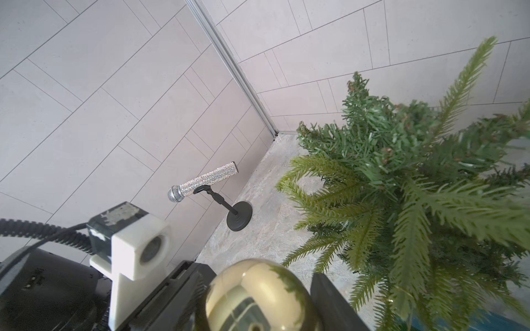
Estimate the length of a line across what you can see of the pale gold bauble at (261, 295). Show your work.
Physical size ≈ 4.6 cm
Endpoints: (206, 295), (309, 295)
Apparent size = 309 - 206 = 103 px
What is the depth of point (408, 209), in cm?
13.8
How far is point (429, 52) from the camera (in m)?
0.38
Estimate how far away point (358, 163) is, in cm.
16.6
